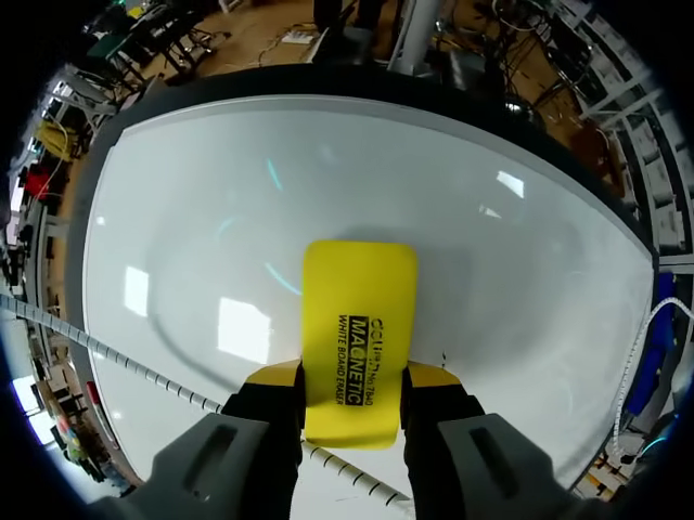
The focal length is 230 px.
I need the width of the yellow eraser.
Maybe 44 millimeters.
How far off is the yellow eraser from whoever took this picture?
The yellow eraser sits about 90 millimeters away.
